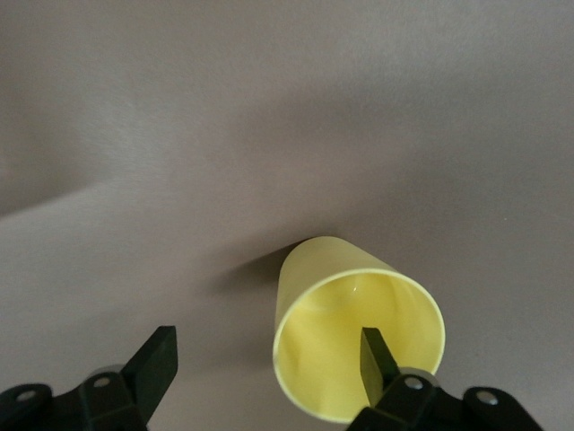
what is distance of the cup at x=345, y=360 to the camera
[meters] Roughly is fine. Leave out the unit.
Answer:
0.19
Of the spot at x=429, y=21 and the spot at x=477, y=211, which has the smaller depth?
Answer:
spot at x=429, y=21
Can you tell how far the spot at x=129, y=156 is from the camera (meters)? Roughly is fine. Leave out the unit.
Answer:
0.20
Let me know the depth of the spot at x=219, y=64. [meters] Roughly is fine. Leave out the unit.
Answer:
0.19
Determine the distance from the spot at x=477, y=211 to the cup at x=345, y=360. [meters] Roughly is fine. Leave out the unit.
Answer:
0.13
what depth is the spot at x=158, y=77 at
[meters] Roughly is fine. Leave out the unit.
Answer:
0.19
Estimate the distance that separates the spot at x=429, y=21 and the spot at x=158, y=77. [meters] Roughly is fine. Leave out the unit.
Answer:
0.16
